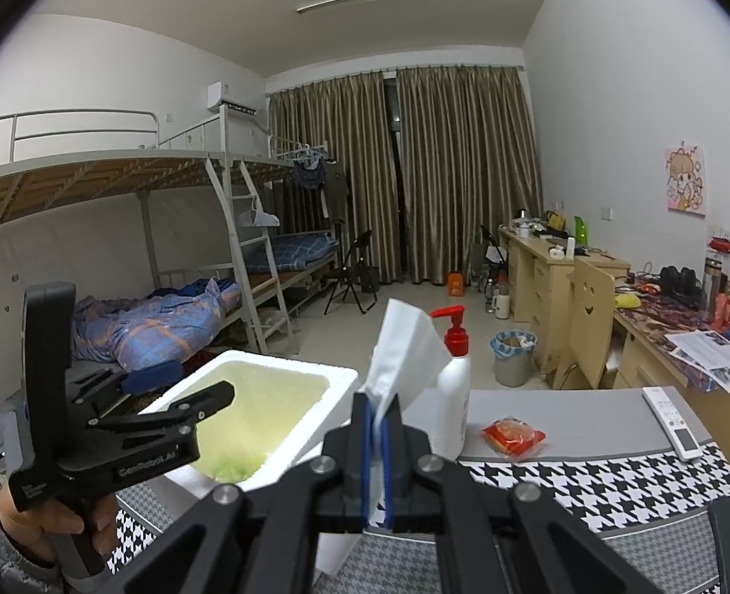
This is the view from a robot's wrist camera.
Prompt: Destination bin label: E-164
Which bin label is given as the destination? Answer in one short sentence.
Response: The destination bin label is E-164.

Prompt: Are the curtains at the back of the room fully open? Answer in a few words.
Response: No, they are mostly closed.

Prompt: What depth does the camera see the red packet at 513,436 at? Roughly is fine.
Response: It's about 0.3 m away.

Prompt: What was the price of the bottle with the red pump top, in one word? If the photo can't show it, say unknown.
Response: Unknown

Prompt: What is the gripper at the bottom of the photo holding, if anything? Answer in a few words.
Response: A thin white tissue or paper.

